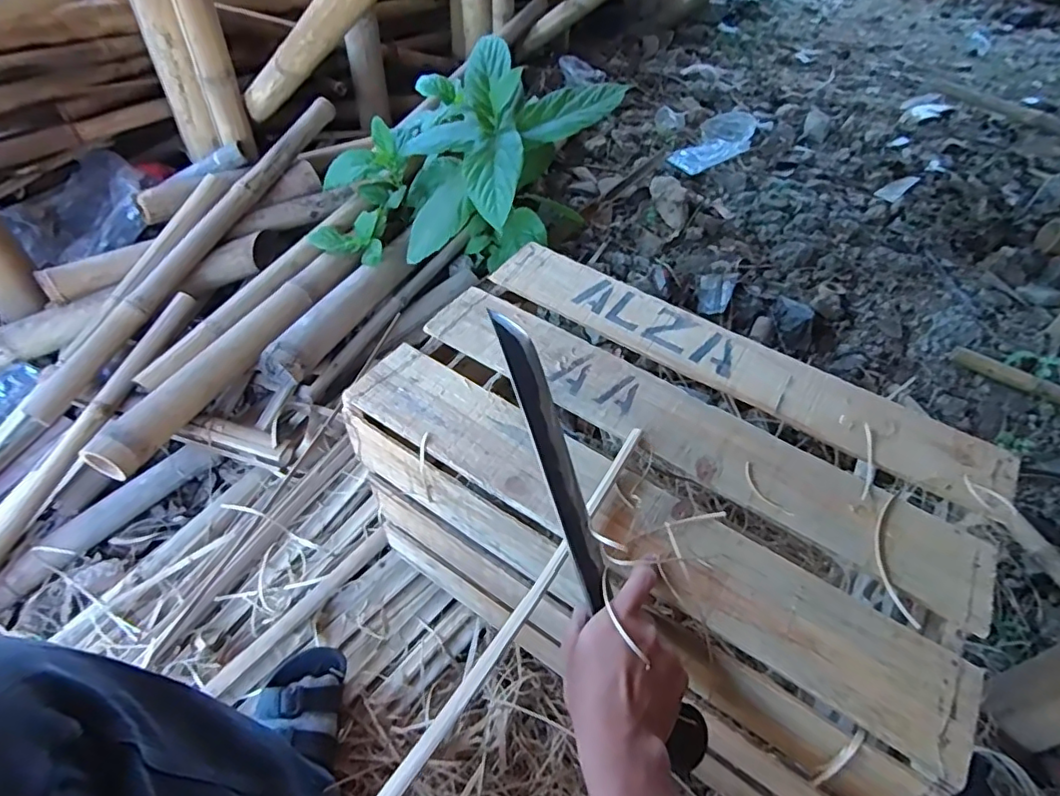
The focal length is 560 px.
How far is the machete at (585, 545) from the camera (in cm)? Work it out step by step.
Endpoints: (488, 313), (693, 770)
Actual size: about 41.5 cm
Size in the image = sqrt((693 - 488)^2 + (770 - 313)^2) = 501 px
Depth = focal length * actual size / size in the image = 560 * 41.5 / 501 = 46.4 cm
